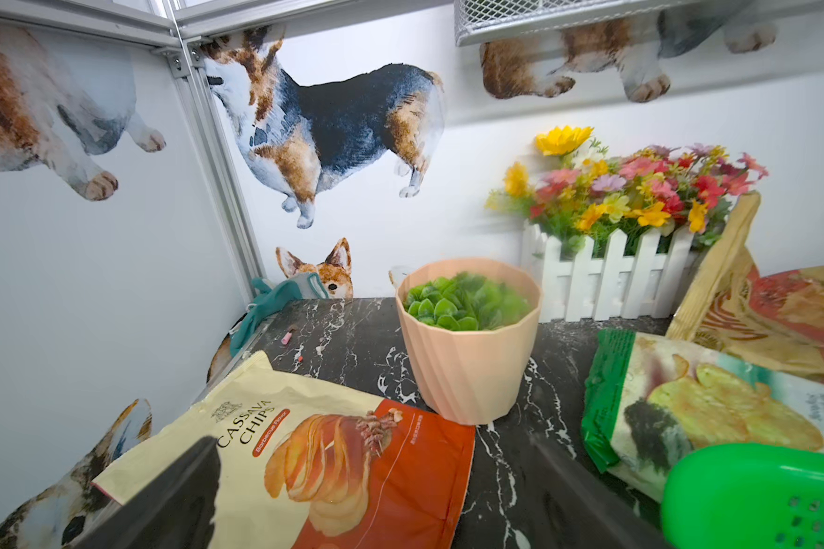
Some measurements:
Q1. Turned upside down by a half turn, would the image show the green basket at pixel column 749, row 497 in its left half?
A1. yes

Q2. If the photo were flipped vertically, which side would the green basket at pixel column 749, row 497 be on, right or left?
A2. right

